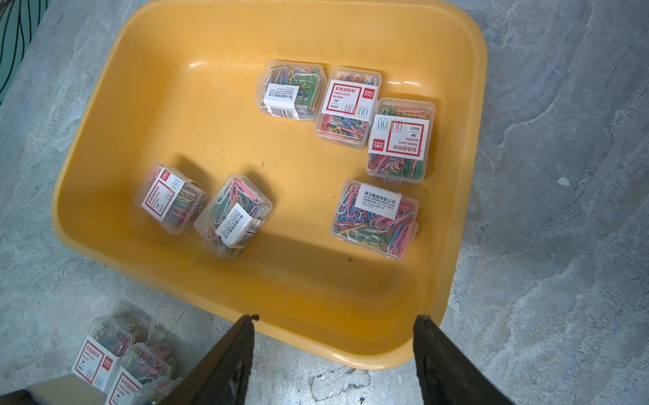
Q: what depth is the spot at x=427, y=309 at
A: Roughly 13.9 centimetres
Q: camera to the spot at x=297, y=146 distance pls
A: Roughly 24.9 centimetres
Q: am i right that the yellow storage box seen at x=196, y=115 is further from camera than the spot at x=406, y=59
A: Yes
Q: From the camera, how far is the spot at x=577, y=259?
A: Roughly 18.4 centimetres
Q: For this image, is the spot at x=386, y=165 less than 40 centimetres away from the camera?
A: Yes
